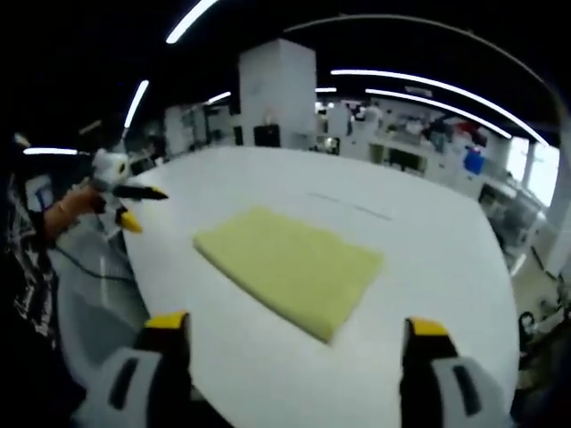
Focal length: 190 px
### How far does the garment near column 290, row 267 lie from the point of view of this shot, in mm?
343 mm

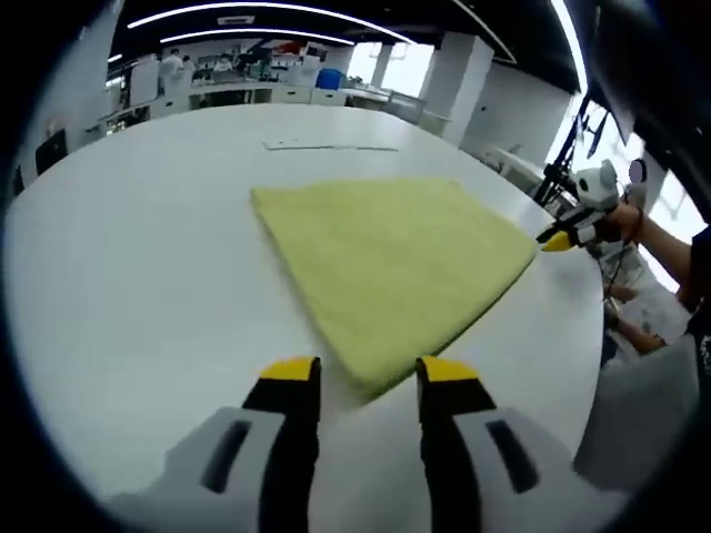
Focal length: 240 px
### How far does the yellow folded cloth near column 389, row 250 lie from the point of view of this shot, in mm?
218 mm

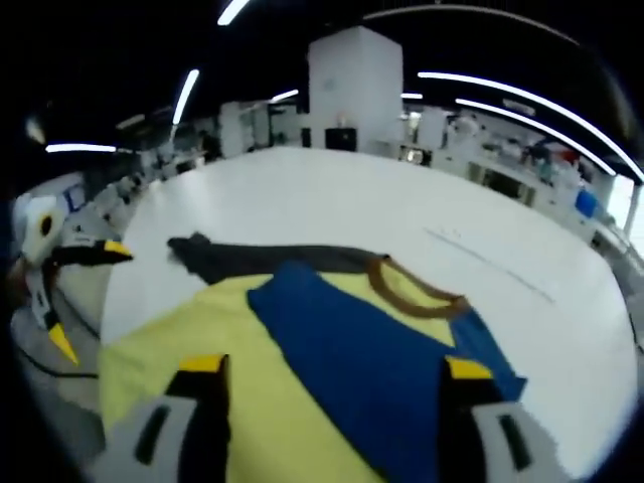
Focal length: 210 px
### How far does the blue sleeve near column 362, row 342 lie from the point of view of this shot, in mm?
183 mm

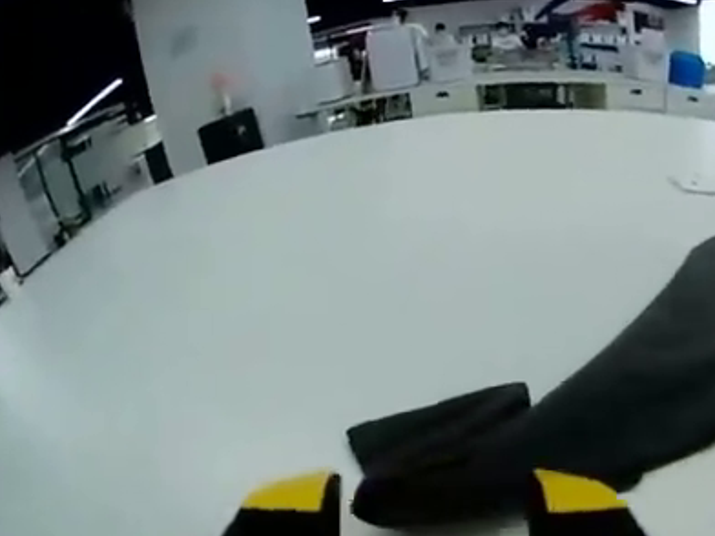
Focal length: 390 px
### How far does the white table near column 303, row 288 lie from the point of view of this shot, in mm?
334 mm

